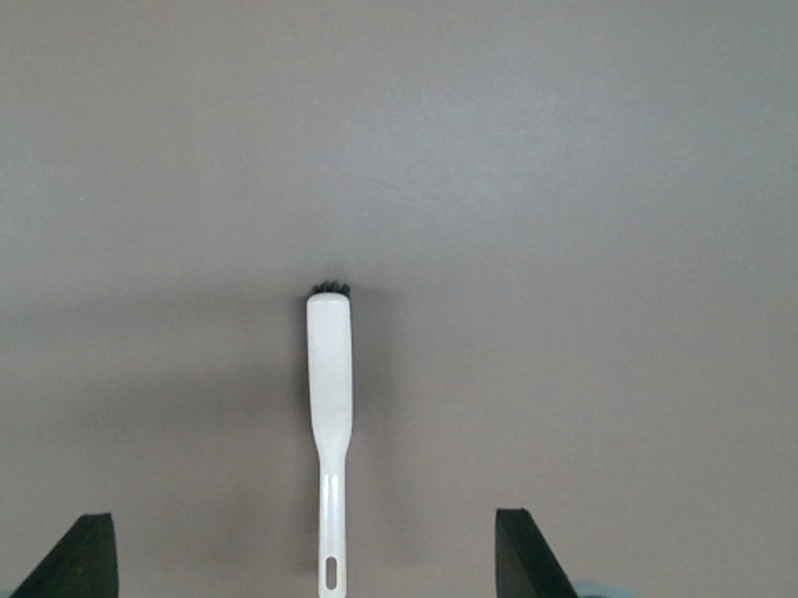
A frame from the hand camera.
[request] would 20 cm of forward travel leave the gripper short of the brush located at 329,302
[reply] Yes.
